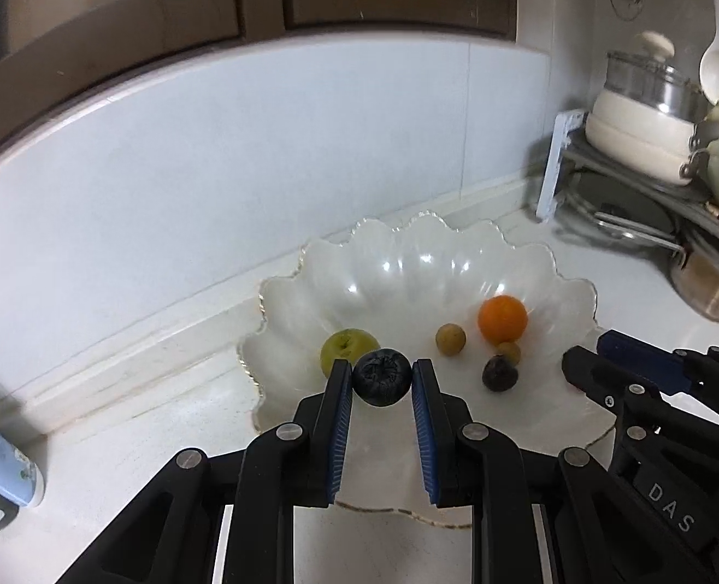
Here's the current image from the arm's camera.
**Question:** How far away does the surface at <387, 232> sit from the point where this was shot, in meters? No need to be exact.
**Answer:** Around 0.33 m

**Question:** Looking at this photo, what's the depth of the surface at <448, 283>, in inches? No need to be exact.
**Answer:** Around 13 in

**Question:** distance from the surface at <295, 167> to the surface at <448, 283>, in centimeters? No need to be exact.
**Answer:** Around 18 cm

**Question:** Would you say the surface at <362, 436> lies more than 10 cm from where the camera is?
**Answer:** Yes

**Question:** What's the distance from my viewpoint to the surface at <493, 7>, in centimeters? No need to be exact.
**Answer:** Around 31 cm

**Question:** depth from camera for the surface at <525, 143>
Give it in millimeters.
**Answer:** Around 413 mm

